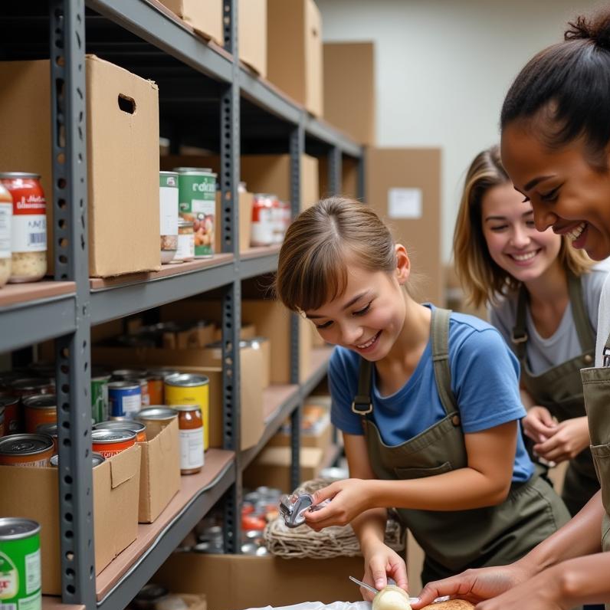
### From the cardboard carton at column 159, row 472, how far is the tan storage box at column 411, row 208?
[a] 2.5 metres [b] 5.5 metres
a

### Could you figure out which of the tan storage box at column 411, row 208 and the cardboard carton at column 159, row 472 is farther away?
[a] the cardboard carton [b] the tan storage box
b

